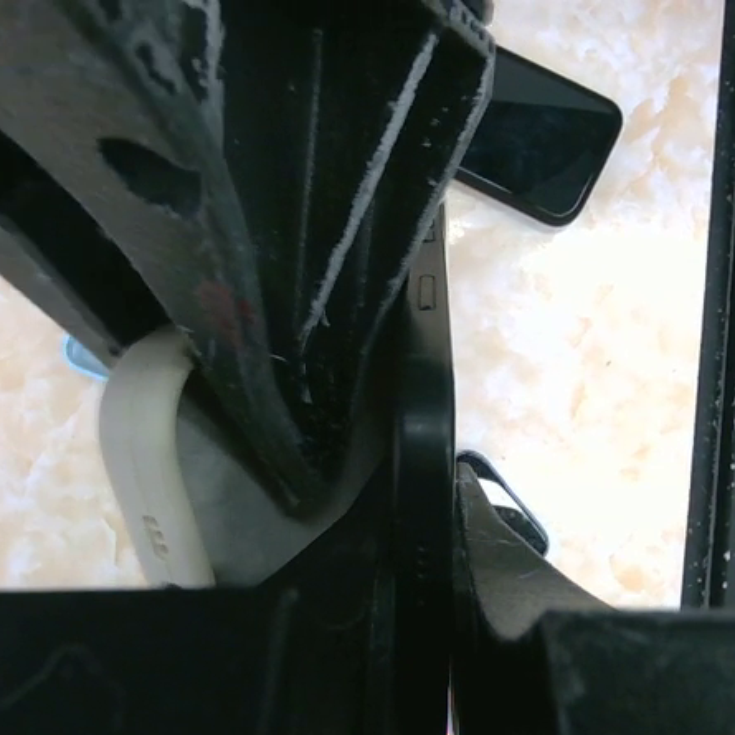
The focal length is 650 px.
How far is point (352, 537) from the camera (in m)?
0.097
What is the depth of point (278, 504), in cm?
11.0
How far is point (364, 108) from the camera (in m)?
0.080
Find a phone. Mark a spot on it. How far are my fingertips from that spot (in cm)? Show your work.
Where the fingertips would meet: pixel (425, 480), depth ≈ 14.9 cm
Phone: pixel (547, 132), depth ≈ 35.2 cm
Forward = object depth - fingertip depth = 35.2 - 14.9 = 20.3 cm
Right of the fingertips ≈ 6.8 cm
Down from the fingertips ≈ -16.4 cm
Distance = √(forward² + right² + down²) = √(20.3² + 6.8² + (-16.4)²) = 27.0 cm
